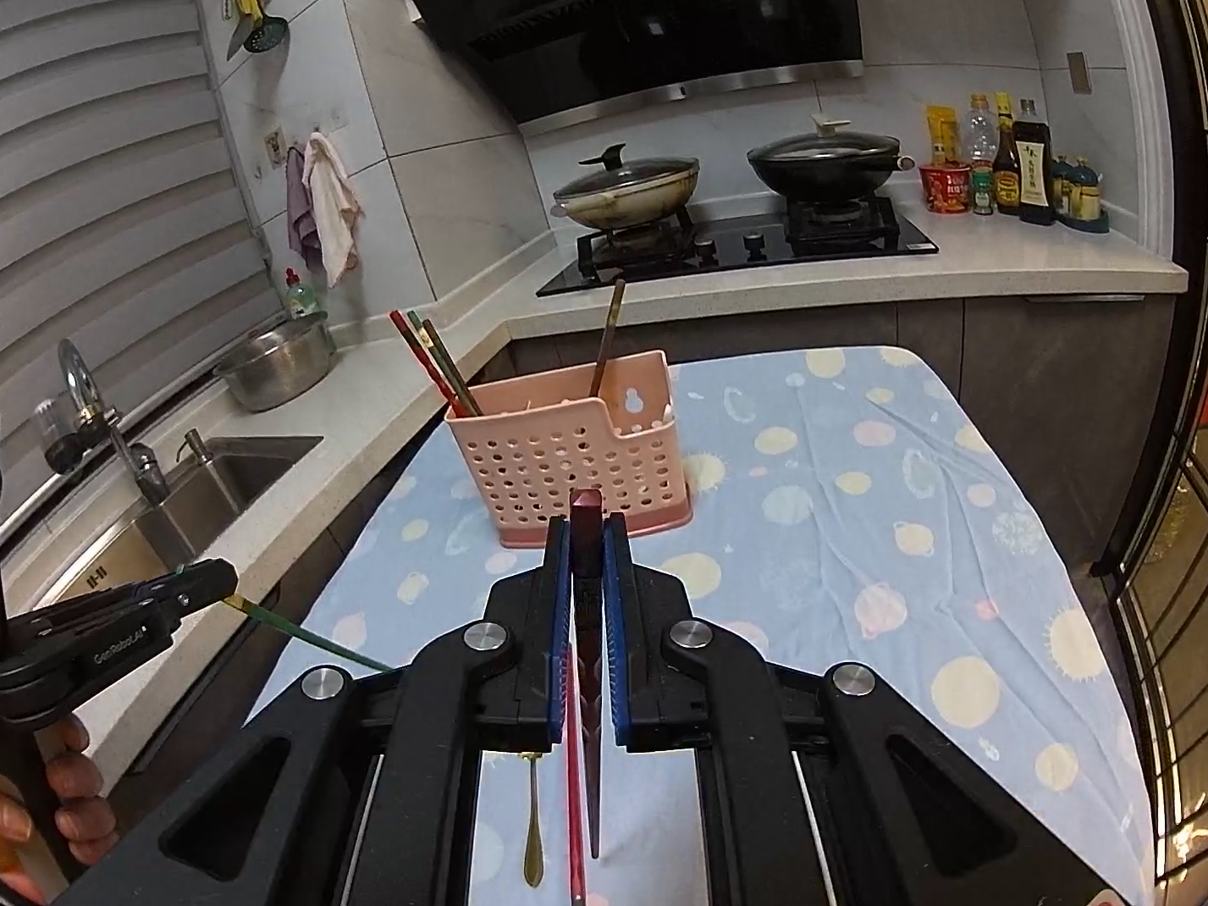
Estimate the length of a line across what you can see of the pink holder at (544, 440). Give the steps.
Real size ≈ 17.7 cm
Opposite edges: (473, 476), (677, 436)
Size in the image = √((677 - 473)² + (476 - 436)²) = 208 px
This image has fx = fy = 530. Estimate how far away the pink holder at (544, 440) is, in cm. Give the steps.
Distance from the camera = focal length × real size / size in the image = 530 × 17.7 / 208 = 45.1 cm
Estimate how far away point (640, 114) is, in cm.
118.6
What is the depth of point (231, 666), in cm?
39.7
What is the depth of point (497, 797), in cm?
26.3
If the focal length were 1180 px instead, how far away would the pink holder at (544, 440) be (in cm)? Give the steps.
Distance from the camera = focal length × real size / size in the image = 1180 × 17.7 / 208 = 100.4 cm
